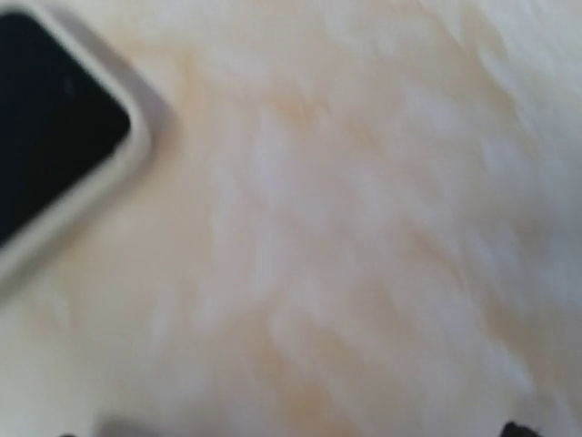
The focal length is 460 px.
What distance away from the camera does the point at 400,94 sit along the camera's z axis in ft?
0.438

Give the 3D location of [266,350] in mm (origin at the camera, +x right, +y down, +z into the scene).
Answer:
(-5, 31, 108)

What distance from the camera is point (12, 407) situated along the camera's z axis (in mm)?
98

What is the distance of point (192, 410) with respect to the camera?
0.102m

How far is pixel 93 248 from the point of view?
11.2cm

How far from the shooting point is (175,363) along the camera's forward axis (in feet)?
0.345

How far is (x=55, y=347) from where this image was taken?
4.06 inches

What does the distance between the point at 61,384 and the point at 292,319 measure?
58mm

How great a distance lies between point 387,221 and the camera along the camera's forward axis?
12.1cm

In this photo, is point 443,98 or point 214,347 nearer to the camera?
point 214,347

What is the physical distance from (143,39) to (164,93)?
0.022 meters

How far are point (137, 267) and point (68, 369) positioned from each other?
0.030 m

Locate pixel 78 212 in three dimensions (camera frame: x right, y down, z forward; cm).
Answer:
(-5.4, -0.2, 11.4)

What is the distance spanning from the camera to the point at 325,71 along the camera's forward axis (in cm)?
13.4

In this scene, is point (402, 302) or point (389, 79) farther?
point (389, 79)

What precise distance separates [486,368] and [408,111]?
0.075 m

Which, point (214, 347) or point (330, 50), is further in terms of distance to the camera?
point (330, 50)

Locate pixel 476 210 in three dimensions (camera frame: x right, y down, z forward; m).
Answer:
(0.053, -0.002, 0.124)

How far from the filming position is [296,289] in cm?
11.3

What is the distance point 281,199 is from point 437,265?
0.044 meters

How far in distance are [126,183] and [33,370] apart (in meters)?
0.053
